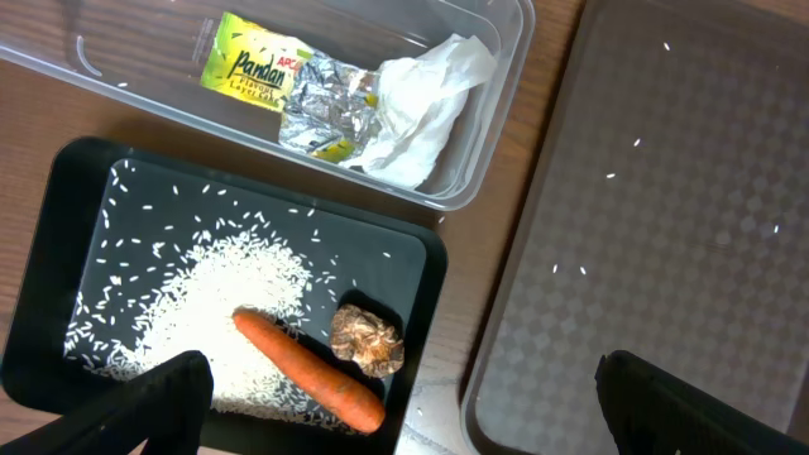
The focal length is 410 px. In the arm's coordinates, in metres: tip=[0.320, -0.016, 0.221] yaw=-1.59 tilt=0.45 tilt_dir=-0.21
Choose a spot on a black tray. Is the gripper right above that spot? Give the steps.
Black tray: at (48, 384)
Spot straight below the gripper: (380, 266)
Error right in the picture ≈ -0.238 m
Error up in the picture ≈ -0.084 m
Picture right, in the arm's axes = (cos(yaw), sin(yaw)) = (cos(-1.59), sin(-1.59)) = (-0.019, -1.000)
Picture up, in the arm's axes = (-sin(yaw), cos(yaw)) = (1.000, -0.019)
Move = error right * picture right + error up * picture up = -0.238 * (-0.019, -1.000) + (-0.084) * (1.000, -0.019) = (-0.079, 0.240) m
New position = tip + move = (0.320, -0.016) + (-0.079, 0.240) = (0.241, 0.224) m
Distance to move = sqrt((-0.079)^2 + 0.240^2) = 0.253 m
Lined up (within 0.02 m)? 0.253 >= 0.02, so no
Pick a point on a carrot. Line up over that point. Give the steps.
Carrot: at (335, 391)
Spot straight below the gripper: (380, 266)
Error right in the picture ≈ -0.033 m
Error up in the picture ≈ -0.090 m
Picture right, in the arm's axes = (cos(yaw), sin(yaw)) = (cos(-1.59), sin(-1.59)) = (-0.019, -1.000)
Picture up, in the arm's axes = (-sin(yaw), cos(yaw)) = (1.000, -0.019)
Move = error right * picture right + error up * picture up = -0.033 * (-0.019, -1.000) + (-0.090) * (1.000, -0.019) = (-0.089, 0.035) m
New position = tip + move = (0.320, -0.016) + (-0.089, 0.035) = (0.231, 0.019) m
Distance to move = sqrt((-0.089)^2 + 0.035^2) = 0.096 m
Already lined up (within 0.02 m)? 0.096 >= 0.02, so no
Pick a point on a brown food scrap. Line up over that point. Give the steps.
Brown food scrap: at (367, 343)
Spot straight below the gripper: (380, 266)
Error right in the picture ≈ -0.010 m
Error up in the picture ≈ -0.055 m
Picture right, in the arm's axes = (cos(yaw), sin(yaw)) = (cos(-1.59), sin(-1.59)) = (-0.019, -1.000)
Picture up, in the arm's axes = (-sin(yaw), cos(yaw)) = (1.000, -0.019)
Move = error right * picture right + error up * picture up = -0.010 * (-0.019, -1.000) + (-0.055) * (1.000, -0.019) = (-0.055, 0.011) m
New position = tip + move = (0.320, -0.016) + (-0.055, 0.011) = (0.265, -0.005) m
Distance to move = sqrt((-0.055)^2 + 0.011^2) = 0.056 m
Already lined up (within 0.02 m)? 0.056 >= 0.02, so no
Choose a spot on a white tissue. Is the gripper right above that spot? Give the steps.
White tissue: at (425, 82)
Spot straight below the gripper: (380, 266)
Error right in the picture ≈ 0.028 m
Error up in the picture ≈ 0.131 m
Picture right, in the arm's axes = (cos(yaw), sin(yaw)) = (cos(-1.59), sin(-1.59)) = (-0.019, -1.000)
Picture up, in the arm's axes = (-sin(yaw), cos(yaw)) = (1.000, -0.019)
Move = error right * picture right + error up * picture up = 0.028 * (-0.019, -1.000) + 0.131 * (1.000, -0.019) = (0.130, -0.030) m
New position = tip + move = (0.320, -0.016) + (0.130, -0.030) = (0.450, -0.046) m
Distance to move = sqrt(0.130^2 + (-0.030)^2) = 0.133 m
Lined up (within 0.02 m)? 0.133 >= 0.02, so no
